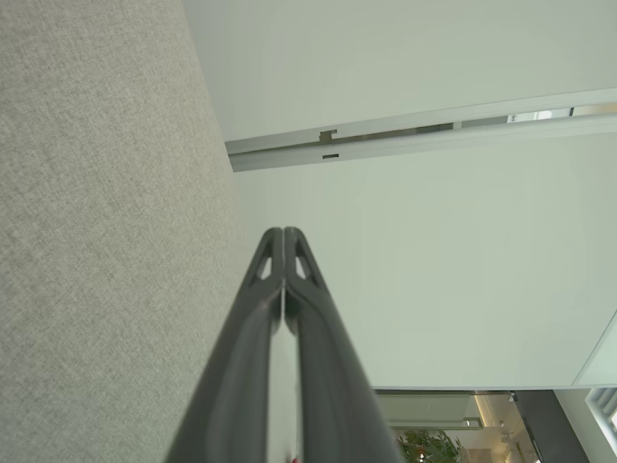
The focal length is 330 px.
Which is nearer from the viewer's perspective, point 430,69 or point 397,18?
point 397,18

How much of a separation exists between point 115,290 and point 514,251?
902mm

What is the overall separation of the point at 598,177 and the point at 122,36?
2.970ft

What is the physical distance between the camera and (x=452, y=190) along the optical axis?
74.7 centimetres

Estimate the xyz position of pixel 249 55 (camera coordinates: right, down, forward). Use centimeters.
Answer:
(-10.9, -33.5, 58.4)

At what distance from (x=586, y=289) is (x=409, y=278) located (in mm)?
461

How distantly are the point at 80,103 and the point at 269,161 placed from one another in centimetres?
56.8

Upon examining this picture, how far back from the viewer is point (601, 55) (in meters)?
0.59

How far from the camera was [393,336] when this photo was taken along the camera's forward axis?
104.7cm

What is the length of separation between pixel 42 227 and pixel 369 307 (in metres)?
0.91

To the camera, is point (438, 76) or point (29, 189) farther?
point (438, 76)

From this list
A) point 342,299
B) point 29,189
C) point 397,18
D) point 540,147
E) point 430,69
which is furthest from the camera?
point 342,299

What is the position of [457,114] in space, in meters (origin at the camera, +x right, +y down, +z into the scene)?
(0.294, -0.232, 0.654)

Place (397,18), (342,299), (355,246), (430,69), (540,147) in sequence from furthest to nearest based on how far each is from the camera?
(342,299), (355,246), (540,147), (430,69), (397,18)

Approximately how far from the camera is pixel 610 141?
26.49 inches

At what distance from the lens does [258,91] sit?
62.5cm

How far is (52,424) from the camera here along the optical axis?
0.14 metres

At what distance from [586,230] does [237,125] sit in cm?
83.9

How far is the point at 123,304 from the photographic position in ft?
0.61

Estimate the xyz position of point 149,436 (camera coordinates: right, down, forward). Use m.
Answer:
(-0.105, 0.136, 0.203)

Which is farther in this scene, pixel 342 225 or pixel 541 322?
pixel 541 322

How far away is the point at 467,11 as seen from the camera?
1.794 ft

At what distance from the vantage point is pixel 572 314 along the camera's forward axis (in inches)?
37.67
